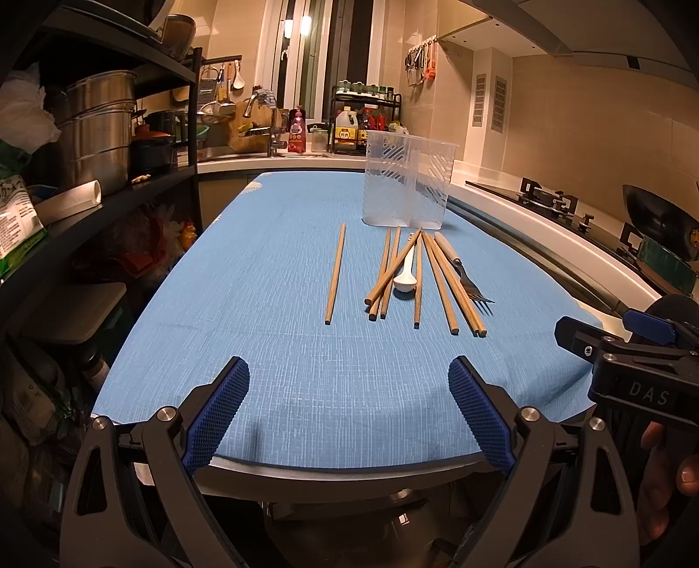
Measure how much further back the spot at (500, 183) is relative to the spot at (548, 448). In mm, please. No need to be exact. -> approximately 1081 millimeters
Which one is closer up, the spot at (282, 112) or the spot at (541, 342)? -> the spot at (541, 342)
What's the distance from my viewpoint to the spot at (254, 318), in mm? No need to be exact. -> approximately 205 millimeters
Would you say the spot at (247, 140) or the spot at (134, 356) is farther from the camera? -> the spot at (247, 140)
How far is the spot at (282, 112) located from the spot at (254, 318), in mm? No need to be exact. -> approximately 1536 millimeters
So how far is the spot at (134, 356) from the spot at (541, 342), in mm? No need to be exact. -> approximately 337 millimeters
